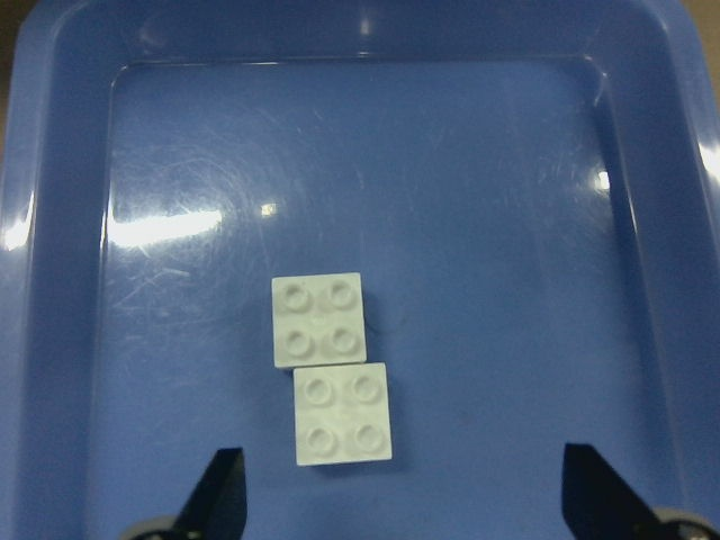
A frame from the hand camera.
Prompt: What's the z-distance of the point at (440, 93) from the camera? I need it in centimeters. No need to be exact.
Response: 23 cm

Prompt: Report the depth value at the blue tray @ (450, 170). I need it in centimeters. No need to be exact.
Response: 22 cm

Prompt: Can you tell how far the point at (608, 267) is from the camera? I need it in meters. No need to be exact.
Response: 0.21 m

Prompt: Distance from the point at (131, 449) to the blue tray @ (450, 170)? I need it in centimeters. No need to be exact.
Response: 16 cm

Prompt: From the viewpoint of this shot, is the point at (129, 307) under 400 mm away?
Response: yes

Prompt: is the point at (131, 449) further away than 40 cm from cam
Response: no

